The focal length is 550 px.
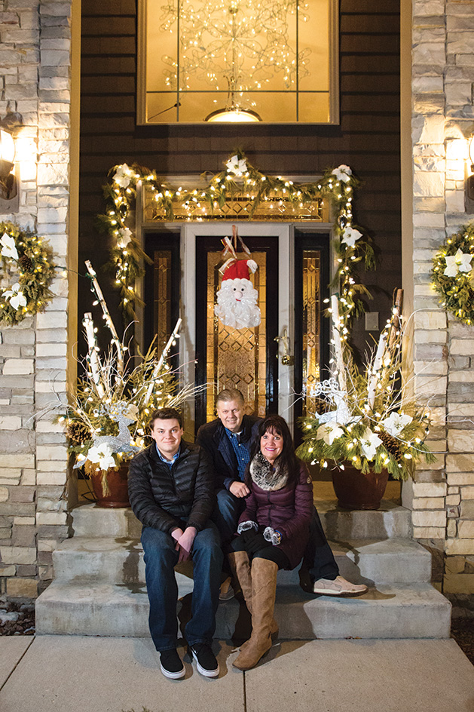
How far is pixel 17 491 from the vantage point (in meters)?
3.45

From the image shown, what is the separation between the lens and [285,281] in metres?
4.96

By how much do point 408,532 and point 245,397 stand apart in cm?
200

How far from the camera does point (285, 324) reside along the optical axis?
4926mm

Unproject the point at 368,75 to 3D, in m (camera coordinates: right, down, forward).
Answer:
(1.16, -2.49, 4.88)

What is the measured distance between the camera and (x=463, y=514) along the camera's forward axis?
3395 mm

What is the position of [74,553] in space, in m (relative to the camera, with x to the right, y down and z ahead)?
(-0.92, 1.13, 3.14)

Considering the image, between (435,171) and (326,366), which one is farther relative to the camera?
(326,366)

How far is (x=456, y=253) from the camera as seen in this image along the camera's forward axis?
3.33m

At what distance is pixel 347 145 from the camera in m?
4.88

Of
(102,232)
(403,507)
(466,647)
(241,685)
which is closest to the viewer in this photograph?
(241,685)

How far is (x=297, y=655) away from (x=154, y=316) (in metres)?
3.18

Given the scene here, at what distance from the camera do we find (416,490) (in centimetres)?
337

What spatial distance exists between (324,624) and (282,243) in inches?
126

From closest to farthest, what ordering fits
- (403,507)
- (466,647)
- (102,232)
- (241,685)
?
(241,685)
(466,647)
(403,507)
(102,232)

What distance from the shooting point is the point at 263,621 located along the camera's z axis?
100 inches

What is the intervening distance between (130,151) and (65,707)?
4214 mm

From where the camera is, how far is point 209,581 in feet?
8.49

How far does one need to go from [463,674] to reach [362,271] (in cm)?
325

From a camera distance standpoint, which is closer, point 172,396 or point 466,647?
point 466,647

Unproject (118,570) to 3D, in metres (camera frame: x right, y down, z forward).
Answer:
(-0.67, 1.22, 3.12)

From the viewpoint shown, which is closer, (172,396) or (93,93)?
(172,396)

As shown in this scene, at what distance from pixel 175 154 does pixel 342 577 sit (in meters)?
3.74
